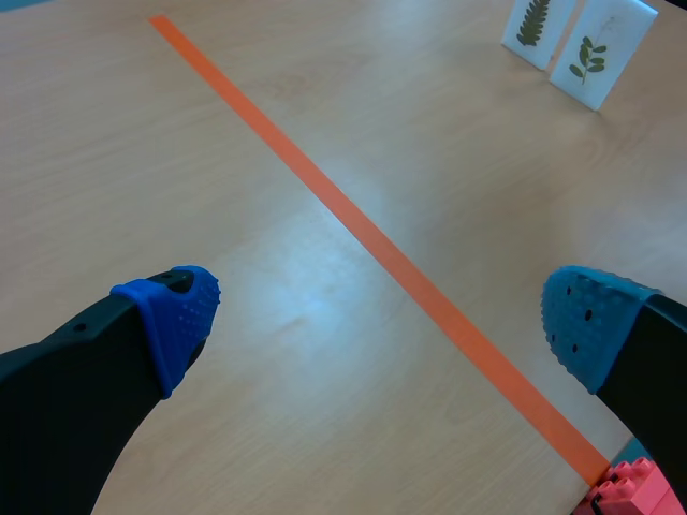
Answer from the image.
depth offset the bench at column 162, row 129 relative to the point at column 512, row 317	7.4cm
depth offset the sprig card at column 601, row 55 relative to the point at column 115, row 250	8.5cm
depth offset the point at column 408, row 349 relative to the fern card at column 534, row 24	-15.4cm
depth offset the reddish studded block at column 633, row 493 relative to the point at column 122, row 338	13.6cm
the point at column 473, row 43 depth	45.7cm
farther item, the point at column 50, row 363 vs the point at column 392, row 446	the point at column 392, row 446
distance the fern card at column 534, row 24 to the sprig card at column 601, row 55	8.1cm
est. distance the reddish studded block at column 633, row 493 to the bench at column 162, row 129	41.2cm
